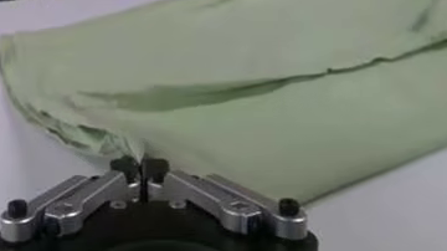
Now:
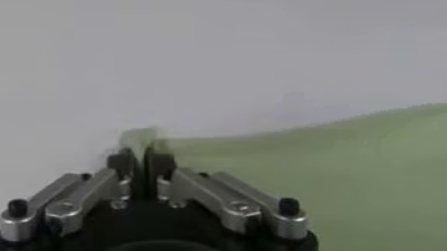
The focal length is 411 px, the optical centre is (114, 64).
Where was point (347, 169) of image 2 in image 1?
[160, 110]
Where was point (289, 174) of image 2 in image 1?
[119, 115]
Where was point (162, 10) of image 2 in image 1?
[75, 23]
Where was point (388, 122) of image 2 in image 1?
[205, 81]
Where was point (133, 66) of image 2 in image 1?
[41, 60]
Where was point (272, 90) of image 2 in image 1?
[134, 68]
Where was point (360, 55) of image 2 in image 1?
[211, 40]
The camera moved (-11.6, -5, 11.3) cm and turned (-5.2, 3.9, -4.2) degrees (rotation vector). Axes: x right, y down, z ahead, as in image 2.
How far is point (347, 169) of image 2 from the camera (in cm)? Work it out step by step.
In image 1: (160, 110)
Lens distortion: small
With the camera's turn undone = (160, 110) rotated by (5.2, -3.9, 4.2) degrees = (130, 75)
Parallax in x = 130 − 347 = -217 px
Pixels from centre = 130 − 114 = 16 px
Depth = (focal length × move right − pixels from centre × move ahead) / parallax = (411 × (-11.6) − 16 × 11.3) / (-217) = (-4767.6 − 180.8) / (-217) = -4948.4 / (-217) = 22.8 cm
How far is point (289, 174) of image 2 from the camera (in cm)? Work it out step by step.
In image 1: (119, 115)
Lens distortion: small
With the camera's turn undone = (119, 115) rotated by (5.2, -3.9, 4.2) degrees = (89, 77)
Parallax in x = 89 − 289 = -200 px
Pixels from centre = 89 − 114 = -25 px
Depth = (focal length × move right − pixels from centre × move ahead) / parallax = (411 × (-11.6) − (-25) × 11.3) / (-200) = (-4767.6 − (-282.5)) / (-200) = -4485.1 / (-200) = 22.4 cm
